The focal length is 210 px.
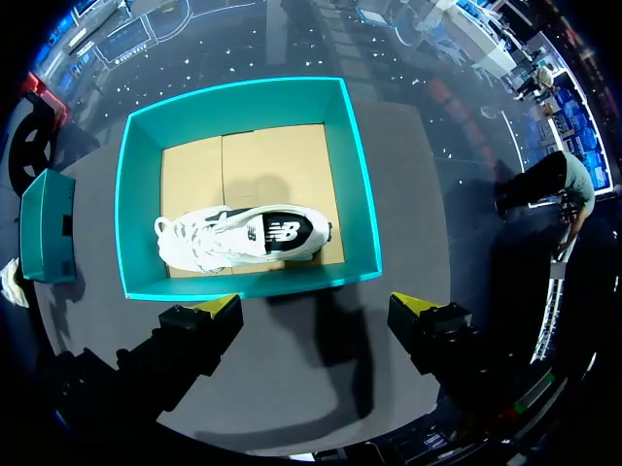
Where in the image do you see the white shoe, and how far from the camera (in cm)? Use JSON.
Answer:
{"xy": [243, 238], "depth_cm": 26.2}

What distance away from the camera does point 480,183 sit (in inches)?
19.13

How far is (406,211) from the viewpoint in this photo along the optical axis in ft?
1.386

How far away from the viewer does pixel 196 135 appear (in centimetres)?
33.3

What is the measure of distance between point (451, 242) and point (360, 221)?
0.327 meters

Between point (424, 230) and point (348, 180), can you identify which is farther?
point (424, 230)

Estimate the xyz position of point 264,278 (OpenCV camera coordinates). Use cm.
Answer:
(-7.7, 8.2, 29.9)

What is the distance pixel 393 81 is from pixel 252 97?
1.410 ft

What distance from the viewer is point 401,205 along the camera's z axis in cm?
42.2

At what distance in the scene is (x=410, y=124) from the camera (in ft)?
1.481

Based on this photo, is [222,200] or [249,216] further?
[222,200]

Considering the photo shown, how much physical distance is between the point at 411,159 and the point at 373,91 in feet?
0.676

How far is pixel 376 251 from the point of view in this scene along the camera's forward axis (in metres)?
0.250

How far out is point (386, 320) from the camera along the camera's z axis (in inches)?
15.32

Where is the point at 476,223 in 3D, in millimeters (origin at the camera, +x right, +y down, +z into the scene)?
(469, 0, 467)

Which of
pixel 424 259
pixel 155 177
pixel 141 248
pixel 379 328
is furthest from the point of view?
pixel 424 259

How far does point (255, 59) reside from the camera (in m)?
0.396

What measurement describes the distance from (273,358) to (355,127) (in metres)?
0.437
